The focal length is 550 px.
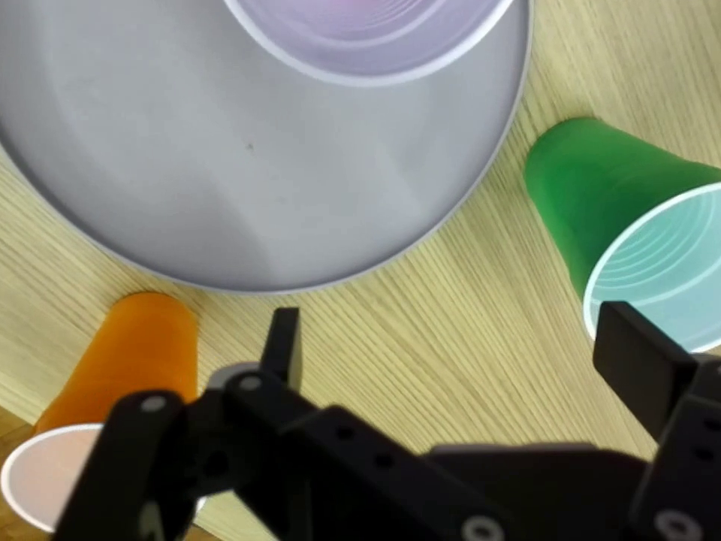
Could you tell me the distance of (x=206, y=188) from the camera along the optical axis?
303 millimetres

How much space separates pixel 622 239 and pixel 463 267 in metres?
0.144

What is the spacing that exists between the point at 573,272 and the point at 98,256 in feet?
0.868

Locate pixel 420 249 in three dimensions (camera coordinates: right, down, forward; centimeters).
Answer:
(3.8, -1.3, 34.9)

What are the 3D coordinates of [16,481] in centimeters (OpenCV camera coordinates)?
(-16.4, 10.0, 25.7)

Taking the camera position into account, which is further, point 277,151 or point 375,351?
point 375,351

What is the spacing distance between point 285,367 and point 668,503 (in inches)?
3.09

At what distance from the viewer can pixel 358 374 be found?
408 mm

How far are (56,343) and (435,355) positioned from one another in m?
0.260

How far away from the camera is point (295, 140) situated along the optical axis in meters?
0.296

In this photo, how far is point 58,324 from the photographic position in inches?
13.80

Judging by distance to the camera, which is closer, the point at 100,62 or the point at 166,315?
the point at 100,62

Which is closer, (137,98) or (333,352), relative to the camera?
(137,98)

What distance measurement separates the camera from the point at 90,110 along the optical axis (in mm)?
273

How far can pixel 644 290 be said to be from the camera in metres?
0.289

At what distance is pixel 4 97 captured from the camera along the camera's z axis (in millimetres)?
263

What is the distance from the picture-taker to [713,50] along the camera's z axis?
0.297 metres

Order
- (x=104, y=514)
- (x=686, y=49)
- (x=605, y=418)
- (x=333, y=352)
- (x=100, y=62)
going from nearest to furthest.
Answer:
1. (x=104, y=514)
2. (x=100, y=62)
3. (x=686, y=49)
4. (x=333, y=352)
5. (x=605, y=418)

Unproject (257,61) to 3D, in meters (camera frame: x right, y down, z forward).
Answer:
(-0.051, -0.103, 0.272)

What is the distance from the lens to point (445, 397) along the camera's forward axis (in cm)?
43.2

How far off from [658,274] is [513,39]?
14.1 centimetres

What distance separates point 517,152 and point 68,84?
0.239 meters

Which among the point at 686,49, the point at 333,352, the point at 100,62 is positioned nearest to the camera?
the point at 100,62
